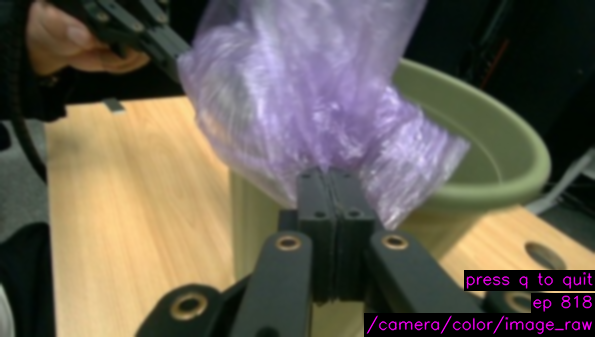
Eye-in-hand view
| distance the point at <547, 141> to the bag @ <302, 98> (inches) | 73.3 |
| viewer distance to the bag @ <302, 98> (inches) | 5.4 |
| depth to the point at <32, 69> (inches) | 11.5 |
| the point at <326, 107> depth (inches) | 5.4 |
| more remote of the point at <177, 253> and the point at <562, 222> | point at <562, 222> |
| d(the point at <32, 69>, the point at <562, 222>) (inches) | 85.2 |
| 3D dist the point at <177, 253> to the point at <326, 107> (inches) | 9.5 |
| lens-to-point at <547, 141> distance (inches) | 59.5 |
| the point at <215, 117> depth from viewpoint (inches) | 5.8 |
